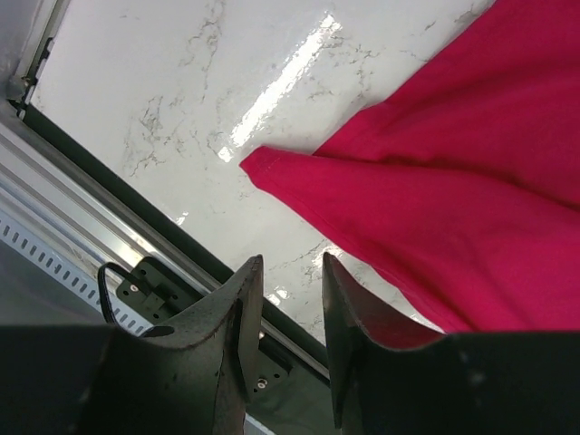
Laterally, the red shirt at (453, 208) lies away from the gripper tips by 5.0 inches right.
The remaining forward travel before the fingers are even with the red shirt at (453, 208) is 4.0 inches.
